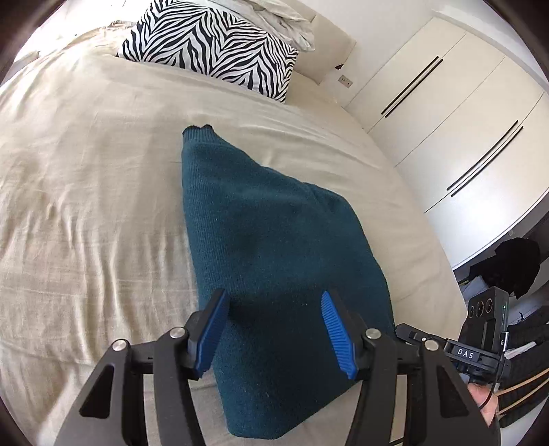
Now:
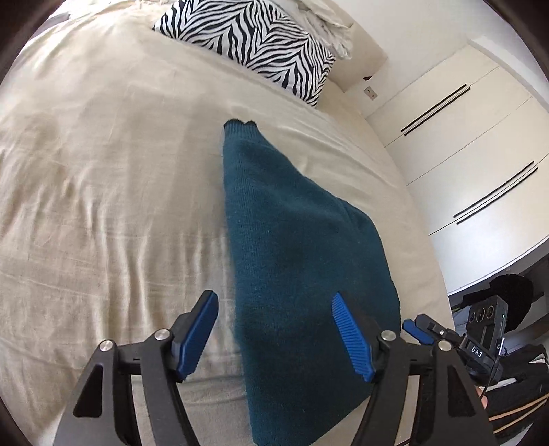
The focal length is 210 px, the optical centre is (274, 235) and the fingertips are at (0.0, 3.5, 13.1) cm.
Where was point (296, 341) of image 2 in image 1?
[267, 329]
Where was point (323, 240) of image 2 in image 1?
[283, 223]
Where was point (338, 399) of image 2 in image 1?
[315, 387]
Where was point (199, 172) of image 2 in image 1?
[161, 179]
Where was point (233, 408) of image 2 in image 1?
[206, 396]
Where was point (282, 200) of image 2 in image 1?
[235, 191]
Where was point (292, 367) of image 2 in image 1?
[264, 354]
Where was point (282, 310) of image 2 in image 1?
[242, 295]
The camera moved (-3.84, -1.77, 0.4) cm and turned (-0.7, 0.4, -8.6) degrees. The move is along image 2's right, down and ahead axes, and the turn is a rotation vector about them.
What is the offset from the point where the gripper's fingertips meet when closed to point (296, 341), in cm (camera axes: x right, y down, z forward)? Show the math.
In image 1: (267, 329)
Lens distortion: too large to triangulate
Depth by eye ≈ 13.9 cm
Right of the camera ≈ 1.6 cm
Down from the camera ≈ 7.7 cm
Offset = (right, down, depth) - fingertips = (1.6, 7.7, 13.9) - (0.0, 3.5, 13.1) = (1.6, 4.2, 0.8) cm
If I closed now, would that point be between the fingertips? no
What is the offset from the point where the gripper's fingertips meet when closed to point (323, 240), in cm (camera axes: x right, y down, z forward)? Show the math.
In image 1: (283, 223)
Lens distortion: small
Corrected for the turn = (283, 223) rotated by (0.7, -0.4, 8.6) degrees = (283, 222)
Disparity in x = 283 - 323 = -40 px
Pixels from centre = 283 - 274 = 9 px
Depth = (focal length × move right - pixels from centre × move ahead) / disparity = (210 × (-3.84) - 9 × 0.4) / (-40) = (-806.4 - 3.6) / (-40) = -810 / (-40) = 20.2 cm
Right of the camera ≈ 4.9 cm
Down from the camera ≈ 0.5 cm
Offset = (right, down, depth) - fingertips = (4.9, 0.5, 20.2) - (0.0, 3.5, 13.1) = (4.9, -3.0, 7.1) cm
If I closed now, would that point be between the fingertips? no
